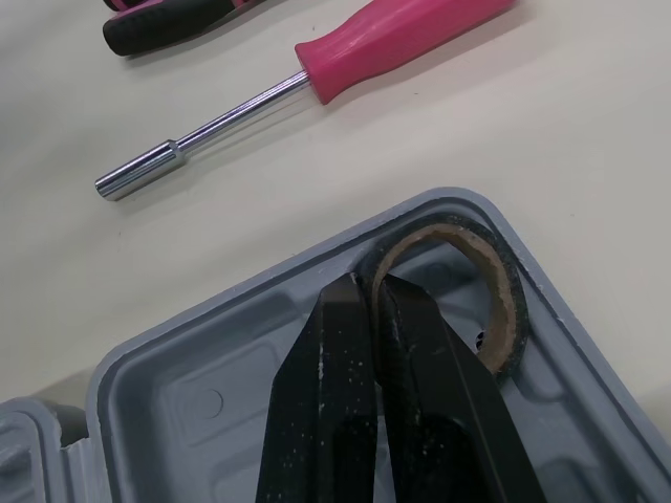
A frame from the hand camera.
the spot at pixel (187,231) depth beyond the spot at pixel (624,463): 6.5 centimeters
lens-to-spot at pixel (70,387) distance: 13.5 centimeters
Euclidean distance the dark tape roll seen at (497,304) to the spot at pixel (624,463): 3.9 centimeters
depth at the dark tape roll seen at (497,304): 9.2 centimeters
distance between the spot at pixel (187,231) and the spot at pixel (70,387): 6.4 centimeters
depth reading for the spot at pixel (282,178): 14.6 centimeters
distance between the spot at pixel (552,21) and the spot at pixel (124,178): 16.5 centimeters
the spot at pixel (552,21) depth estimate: 14.5 centimeters
